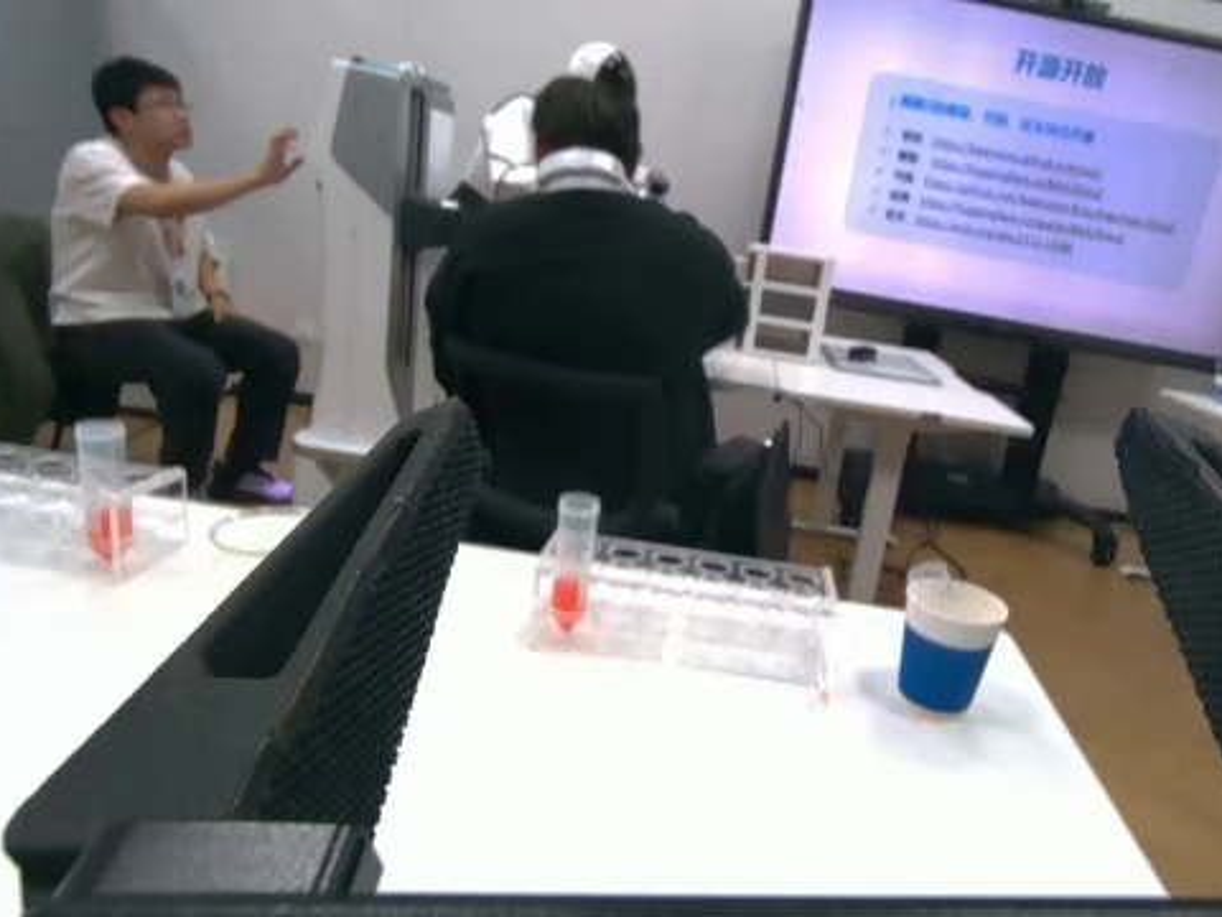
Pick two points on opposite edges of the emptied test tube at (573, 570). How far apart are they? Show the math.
Actual size ≈ 11.3 cm
Opposite edges: (568, 630), (580, 493)
Apparent size = √((580 - 568)² + (630 - 493)²) = 138 px
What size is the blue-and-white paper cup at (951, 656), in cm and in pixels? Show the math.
Actual size ≈ 10.3 cm
Opposite edges: (946, 713), (959, 581)
Apparent size = √((959 - 946)² + (713 - 581)²) = 133 px
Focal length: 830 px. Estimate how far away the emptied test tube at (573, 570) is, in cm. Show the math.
Depth = focal length · actual size / apparent size = 830 · 11.3 / 138 = 68.0 cm
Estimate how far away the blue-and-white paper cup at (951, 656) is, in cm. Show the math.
Depth = focal length · actual size / apparent size = 830 · 10.3 / 133 = 64.3 cm
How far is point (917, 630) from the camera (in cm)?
63.5
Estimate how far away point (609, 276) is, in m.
1.305
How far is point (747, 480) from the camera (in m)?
1.552
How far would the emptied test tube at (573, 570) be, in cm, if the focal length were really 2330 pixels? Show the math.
Depth = focal length · actual size / apparent size = 2330 · 11.3 / 138 = 190.8 cm
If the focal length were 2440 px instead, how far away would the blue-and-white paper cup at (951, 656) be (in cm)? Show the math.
Depth = focal length · actual size / apparent size = 2440 · 10.3 / 133 = 189.0 cm
